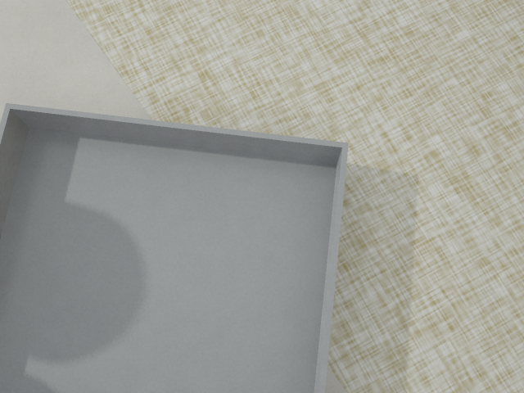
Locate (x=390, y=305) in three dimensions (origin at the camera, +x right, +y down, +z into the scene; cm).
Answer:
(6.7, 5.7, 30.0)

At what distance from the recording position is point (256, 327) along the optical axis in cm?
29.4

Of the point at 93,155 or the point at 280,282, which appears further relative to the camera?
the point at 93,155

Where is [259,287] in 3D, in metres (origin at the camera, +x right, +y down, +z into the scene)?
(-0.001, 0.047, 0.300)

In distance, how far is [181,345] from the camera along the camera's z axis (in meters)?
0.292

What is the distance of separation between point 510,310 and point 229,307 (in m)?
0.145

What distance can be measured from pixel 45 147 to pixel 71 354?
11.4 centimetres

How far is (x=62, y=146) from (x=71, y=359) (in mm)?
116

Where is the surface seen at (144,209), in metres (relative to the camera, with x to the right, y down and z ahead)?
(-0.063, 0.007, 0.313)

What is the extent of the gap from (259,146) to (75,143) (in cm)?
10.4

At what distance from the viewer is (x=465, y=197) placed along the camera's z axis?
316 millimetres

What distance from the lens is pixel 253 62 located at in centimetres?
34.1

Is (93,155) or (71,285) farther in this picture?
(93,155)

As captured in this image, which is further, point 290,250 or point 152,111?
point 152,111

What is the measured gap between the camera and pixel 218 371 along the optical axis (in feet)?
0.947

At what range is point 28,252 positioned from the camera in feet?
1.006

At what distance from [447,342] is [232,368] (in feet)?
0.359

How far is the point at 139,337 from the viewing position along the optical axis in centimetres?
29.4

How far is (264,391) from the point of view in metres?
0.286

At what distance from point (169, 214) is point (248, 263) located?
50mm

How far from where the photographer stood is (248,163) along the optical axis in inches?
12.57
